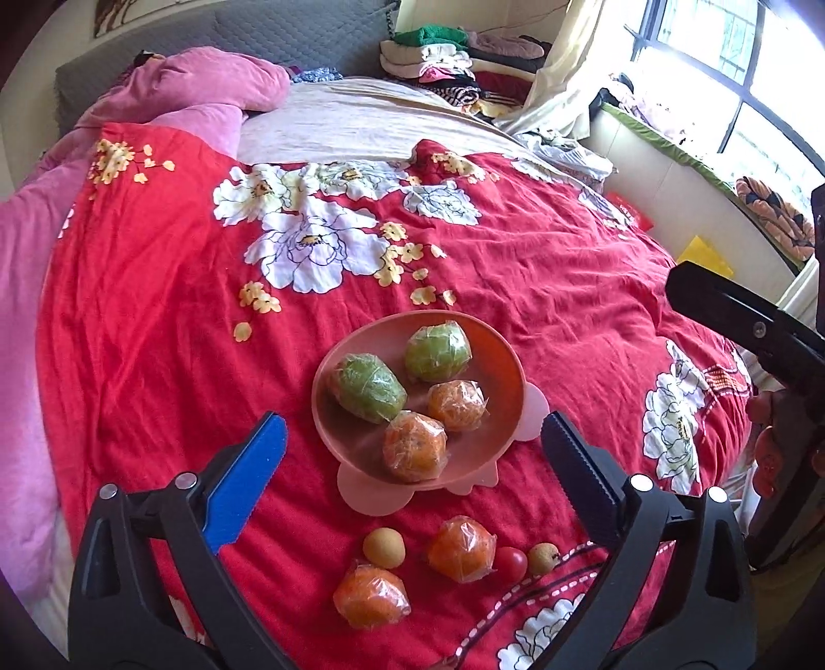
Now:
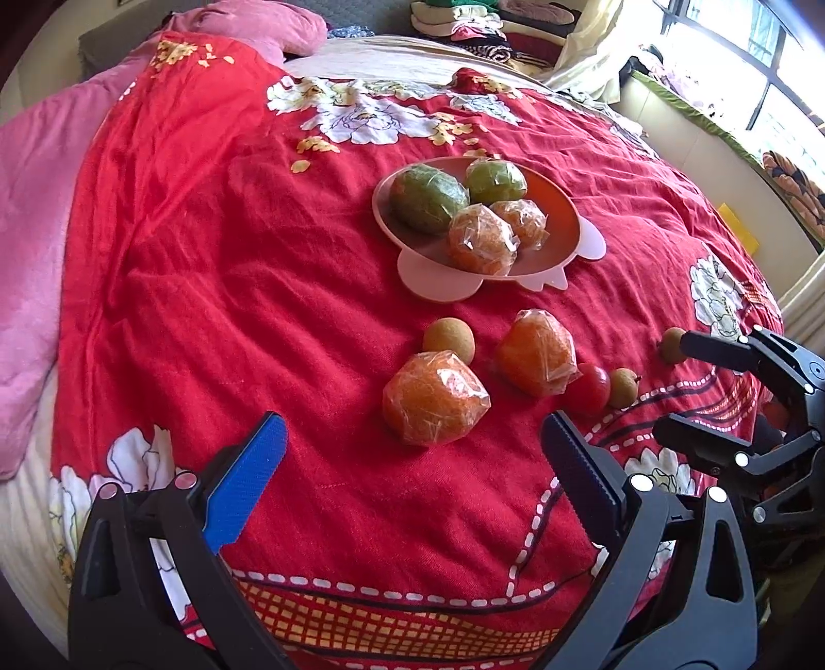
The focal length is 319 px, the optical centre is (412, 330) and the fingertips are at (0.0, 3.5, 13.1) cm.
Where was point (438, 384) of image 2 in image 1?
[369, 606]
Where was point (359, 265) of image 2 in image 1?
[304, 476]
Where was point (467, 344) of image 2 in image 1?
[398, 553]
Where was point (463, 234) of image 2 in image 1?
[394, 456]
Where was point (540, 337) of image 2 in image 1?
[456, 556]
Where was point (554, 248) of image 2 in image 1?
[494, 423]
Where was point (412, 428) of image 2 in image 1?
[354, 625]
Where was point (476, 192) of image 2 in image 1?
[416, 374]
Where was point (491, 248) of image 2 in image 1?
[421, 466]
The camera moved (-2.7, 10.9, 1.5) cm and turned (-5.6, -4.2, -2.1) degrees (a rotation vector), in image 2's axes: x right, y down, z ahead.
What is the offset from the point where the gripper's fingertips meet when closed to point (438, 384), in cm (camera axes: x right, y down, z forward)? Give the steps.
Match in image 1: (369, 606)
Lens distortion: too large to triangulate
Depth by eye ≈ 11.5 cm
Right of the camera = (x - centre x) * depth / focal length = (438 - 412) * 11.5 / 319 = 0.9 cm
Down from the camera = (y - centre y) * depth / focal length = (384 - 330) * 11.5 / 319 = 1.9 cm
From the fingertips = (right, down, depth) - fingertips = (0.9, 1.9, 11.5) - (0.0, 3.5, 13.1) = (0.9, -1.6, -1.6) cm
Between the fingers? no
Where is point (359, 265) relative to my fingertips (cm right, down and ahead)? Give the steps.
Match in image 1: (304, 476)
Lens distortion: too large to triangulate
Depth by eye ≈ 17.6 cm
Right of the camera = (x - centre x) * depth / focal length = (359 - 412) * 17.6 / 319 = -2.9 cm
Down from the camera = (y - centre y) * depth / focal length = (265 - 330) * 17.6 / 319 = -3.6 cm
From the fingertips = (right, down, depth) - fingertips = (-2.9, -3.6, 17.6) - (0.0, 3.5, 13.1) = (-2.9, -7.1, 4.5) cm
Between the fingers? no
